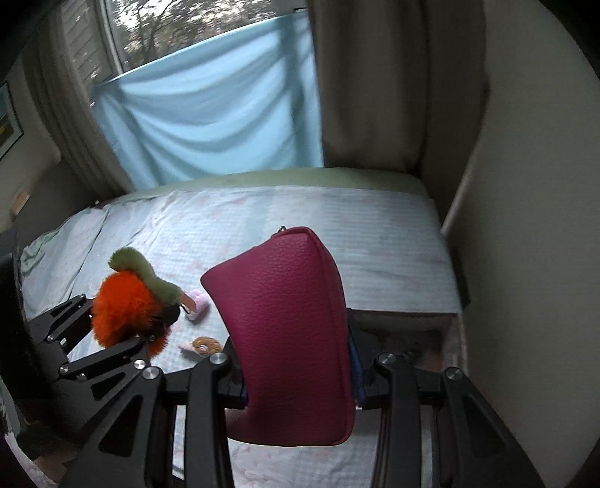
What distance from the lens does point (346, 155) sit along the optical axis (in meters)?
0.802

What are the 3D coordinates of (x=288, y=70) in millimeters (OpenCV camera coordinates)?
(-47, -738, 700)

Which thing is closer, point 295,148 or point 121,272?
point 121,272

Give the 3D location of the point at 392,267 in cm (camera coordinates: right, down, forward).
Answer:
(23.6, 3.1, 55.5)

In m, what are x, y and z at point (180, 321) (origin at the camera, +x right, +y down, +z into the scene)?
(-0.326, 0.179, 0.554)

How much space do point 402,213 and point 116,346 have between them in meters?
0.723

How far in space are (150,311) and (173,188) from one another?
1.005m

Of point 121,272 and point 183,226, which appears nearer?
point 121,272

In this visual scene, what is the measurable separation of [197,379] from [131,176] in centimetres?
152.9

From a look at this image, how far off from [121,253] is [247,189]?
733 mm

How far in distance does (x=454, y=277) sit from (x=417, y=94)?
22.17 inches

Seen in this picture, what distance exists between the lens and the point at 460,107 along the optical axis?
482 mm

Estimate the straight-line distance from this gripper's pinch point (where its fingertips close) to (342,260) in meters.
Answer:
0.475

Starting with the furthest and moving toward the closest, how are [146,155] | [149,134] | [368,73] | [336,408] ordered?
1. [146,155]
2. [149,134]
3. [368,73]
4. [336,408]

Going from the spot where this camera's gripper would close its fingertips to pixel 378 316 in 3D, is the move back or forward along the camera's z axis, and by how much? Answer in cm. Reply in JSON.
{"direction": "forward", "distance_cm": 28.0}

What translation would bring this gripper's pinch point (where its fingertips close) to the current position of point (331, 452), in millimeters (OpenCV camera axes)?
(61, 352, 199)

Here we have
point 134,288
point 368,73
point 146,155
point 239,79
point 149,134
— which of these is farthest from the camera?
point 146,155

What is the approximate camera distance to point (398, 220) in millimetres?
639

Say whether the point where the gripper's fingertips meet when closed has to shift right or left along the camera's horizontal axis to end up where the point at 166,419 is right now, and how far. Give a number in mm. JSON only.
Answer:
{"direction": "left", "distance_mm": 47}

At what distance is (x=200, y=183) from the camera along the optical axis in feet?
2.960

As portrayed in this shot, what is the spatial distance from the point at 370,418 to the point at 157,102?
1.434 metres

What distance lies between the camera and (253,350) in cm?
8.3

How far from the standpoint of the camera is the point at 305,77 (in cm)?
72.0

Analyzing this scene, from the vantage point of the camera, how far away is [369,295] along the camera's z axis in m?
0.522

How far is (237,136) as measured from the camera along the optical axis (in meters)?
0.966

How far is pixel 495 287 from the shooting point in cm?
49.8

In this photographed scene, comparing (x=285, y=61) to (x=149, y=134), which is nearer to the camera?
(x=285, y=61)
